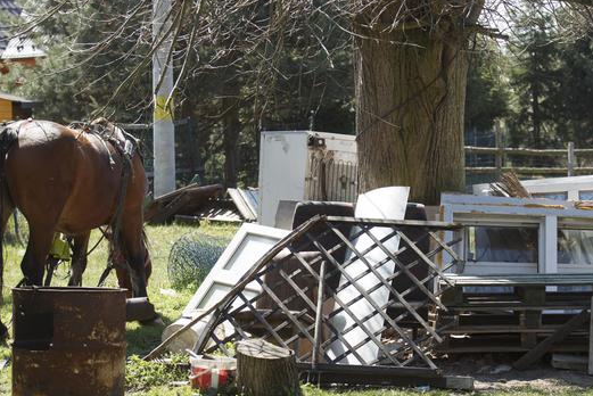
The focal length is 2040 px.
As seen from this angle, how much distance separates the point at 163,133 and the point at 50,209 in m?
19.6

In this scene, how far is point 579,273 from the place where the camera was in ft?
63.6

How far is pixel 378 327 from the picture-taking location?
17694 mm

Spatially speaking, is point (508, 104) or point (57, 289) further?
point (508, 104)

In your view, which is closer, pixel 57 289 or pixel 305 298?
pixel 57 289

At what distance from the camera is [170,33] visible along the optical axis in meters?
16.5

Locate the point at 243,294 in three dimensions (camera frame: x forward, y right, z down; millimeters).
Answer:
(17684, -464, 834)

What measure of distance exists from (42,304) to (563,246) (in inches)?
394

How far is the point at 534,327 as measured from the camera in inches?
689

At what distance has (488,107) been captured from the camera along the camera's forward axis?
2499 inches

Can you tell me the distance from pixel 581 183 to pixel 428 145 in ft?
25.9

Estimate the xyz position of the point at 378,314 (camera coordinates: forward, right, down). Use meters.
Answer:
(17.46, 0.70, 1.00)

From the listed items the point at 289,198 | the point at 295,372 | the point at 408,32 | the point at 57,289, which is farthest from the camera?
the point at 289,198

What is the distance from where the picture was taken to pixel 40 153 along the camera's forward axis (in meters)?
17.5

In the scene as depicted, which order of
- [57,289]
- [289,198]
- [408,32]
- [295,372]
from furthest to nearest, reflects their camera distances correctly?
[289,198] → [408,32] → [295,372] → [57,289]

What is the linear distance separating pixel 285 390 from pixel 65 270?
541 inches

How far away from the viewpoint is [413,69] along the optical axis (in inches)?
813

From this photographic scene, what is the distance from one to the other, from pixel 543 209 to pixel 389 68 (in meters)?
2.21

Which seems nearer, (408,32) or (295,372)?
(295,372)

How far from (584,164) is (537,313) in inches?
1827

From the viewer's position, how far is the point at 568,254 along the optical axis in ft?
67.6

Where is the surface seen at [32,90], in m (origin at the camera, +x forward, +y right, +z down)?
(49.32, -6.38, -2.60)

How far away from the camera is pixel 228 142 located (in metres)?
51.8
